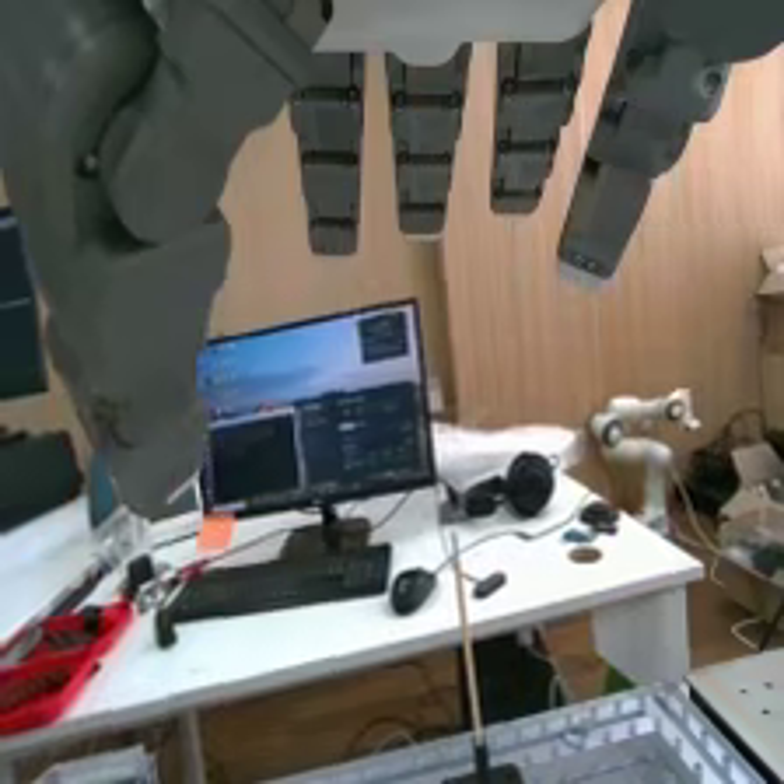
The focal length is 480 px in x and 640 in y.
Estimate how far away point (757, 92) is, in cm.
280.6
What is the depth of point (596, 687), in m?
1.737
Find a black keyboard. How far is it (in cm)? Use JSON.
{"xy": [362, 572], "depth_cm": 93.6}
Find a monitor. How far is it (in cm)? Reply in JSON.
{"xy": [323, 411], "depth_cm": 111.1}
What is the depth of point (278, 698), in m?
2.009
